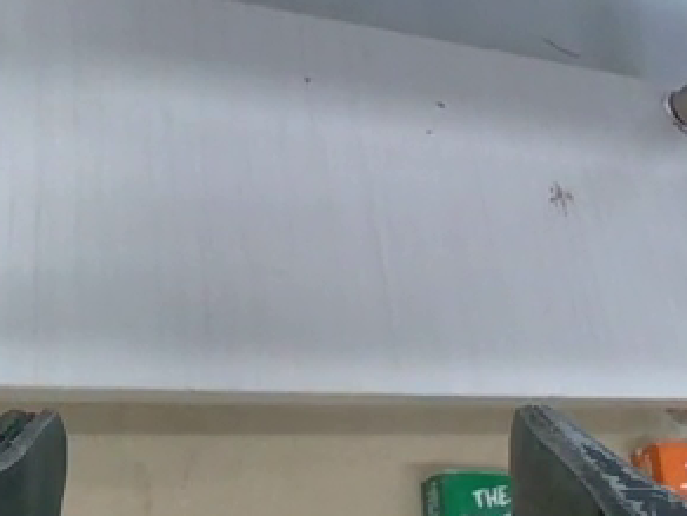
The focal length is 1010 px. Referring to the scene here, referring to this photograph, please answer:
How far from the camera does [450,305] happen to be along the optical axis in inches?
18.26

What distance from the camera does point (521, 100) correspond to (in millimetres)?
546

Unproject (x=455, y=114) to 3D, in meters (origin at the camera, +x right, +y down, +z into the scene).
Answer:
(0.057, -0.073, 0.519)

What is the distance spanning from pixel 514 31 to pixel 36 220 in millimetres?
308

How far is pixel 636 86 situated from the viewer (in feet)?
1.952

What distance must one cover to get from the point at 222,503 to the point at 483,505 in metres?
0.122

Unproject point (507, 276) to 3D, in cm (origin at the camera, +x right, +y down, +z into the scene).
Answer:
(7.8, 0.9, 48.6)

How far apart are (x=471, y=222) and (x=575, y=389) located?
0.093 meters

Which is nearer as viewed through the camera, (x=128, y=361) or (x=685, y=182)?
(x=128, y=361)

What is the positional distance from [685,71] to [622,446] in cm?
24.8

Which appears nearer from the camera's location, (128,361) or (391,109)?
(128,361)

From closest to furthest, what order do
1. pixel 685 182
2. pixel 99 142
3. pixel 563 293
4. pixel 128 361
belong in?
1. pixel 128 361
2. pixel 99 142
3. pixel 563 293
4. pixel 685 182

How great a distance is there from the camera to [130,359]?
38.7cm

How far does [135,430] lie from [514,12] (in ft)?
1.032

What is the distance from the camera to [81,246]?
399mm

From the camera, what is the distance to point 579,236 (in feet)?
1.703

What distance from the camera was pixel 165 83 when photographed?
451 mm

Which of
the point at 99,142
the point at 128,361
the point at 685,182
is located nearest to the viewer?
the point at 128,361

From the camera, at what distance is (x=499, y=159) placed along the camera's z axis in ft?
1.703

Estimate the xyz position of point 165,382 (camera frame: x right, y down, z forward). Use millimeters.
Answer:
(-69, 48, 390)

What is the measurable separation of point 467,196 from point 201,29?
0.494 ft

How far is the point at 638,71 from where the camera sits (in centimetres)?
62.7
